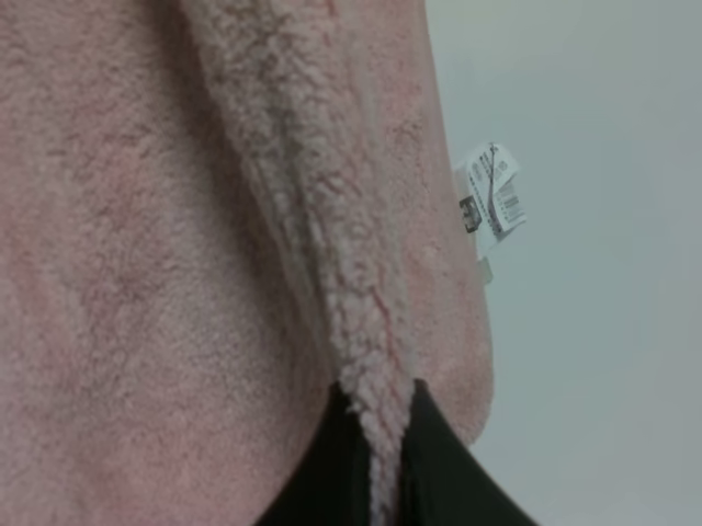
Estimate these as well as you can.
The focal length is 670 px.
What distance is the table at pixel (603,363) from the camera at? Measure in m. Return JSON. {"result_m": 0.23}
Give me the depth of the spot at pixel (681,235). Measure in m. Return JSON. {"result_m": 0.25}
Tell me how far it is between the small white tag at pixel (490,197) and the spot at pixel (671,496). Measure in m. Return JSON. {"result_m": 0.13}
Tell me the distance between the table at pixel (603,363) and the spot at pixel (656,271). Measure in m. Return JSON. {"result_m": 0.04}
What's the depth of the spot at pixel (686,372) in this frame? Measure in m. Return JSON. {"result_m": 0.24}
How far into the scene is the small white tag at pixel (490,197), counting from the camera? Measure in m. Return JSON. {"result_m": 0.22}
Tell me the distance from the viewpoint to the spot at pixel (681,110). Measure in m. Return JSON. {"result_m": 0.25}
